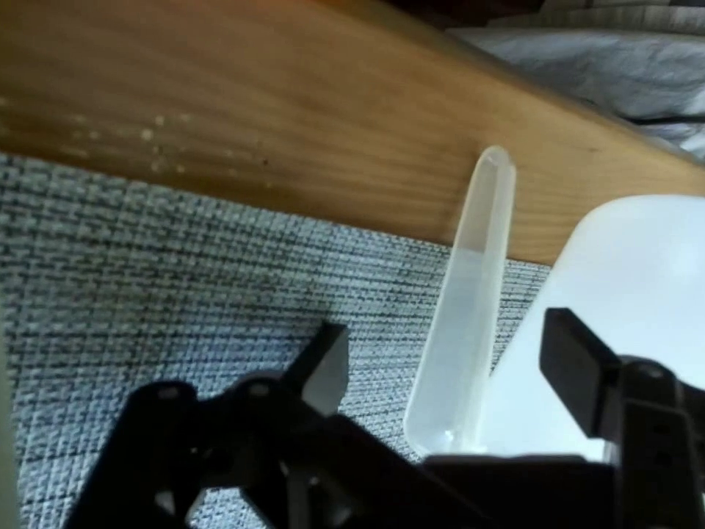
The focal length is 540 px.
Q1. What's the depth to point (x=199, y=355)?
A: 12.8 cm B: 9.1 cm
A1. A: 12.8 cm

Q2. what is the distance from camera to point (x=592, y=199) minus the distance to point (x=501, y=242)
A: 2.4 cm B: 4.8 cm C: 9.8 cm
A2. B: 4.8 cm

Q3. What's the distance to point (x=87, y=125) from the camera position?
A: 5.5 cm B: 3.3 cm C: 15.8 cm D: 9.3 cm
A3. D: 9.3 cm

